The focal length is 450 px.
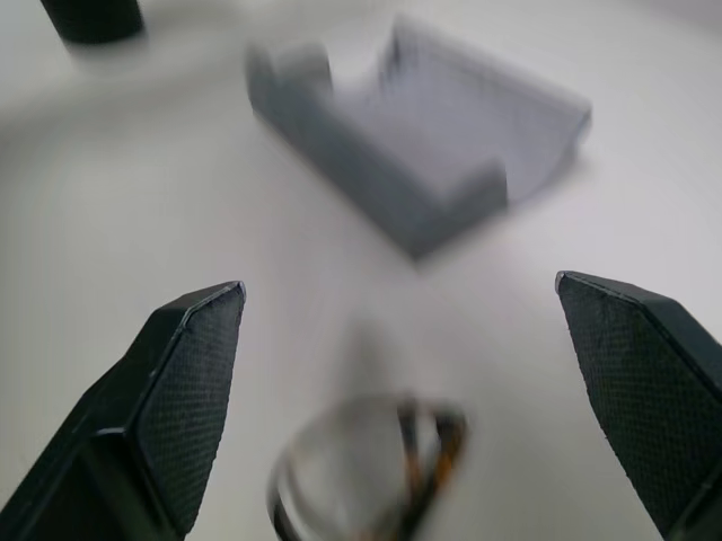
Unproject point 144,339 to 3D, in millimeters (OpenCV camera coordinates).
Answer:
(-32, 11, 67)

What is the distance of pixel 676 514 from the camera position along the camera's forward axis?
0.207 ft

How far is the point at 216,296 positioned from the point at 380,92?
0.248 m

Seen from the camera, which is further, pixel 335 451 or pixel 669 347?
pixel 335 451

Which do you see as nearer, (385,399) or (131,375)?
(131,375)

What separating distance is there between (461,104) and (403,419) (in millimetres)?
215

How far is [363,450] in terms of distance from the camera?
5.47 inches

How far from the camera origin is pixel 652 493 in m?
0.068

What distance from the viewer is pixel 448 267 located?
0.634 ft

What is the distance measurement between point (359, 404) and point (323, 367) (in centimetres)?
1.8

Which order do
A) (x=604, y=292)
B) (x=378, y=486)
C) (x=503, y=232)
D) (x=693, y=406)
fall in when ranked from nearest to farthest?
(x=693, y=406)
(x=604, y=292)
(x=378, y=486)
(x=503, y=232)

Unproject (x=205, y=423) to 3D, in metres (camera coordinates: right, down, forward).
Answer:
(-0.026, 0.026, 0.077)

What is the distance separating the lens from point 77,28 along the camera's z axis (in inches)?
12.62

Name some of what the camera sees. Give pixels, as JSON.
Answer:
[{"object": "glasses", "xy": [367, 467]}]

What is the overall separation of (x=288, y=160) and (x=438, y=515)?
19.1 centimetres

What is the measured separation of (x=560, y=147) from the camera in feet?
0.825

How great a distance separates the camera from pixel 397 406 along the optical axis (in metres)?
0.148

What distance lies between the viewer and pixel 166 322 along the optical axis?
71 mm
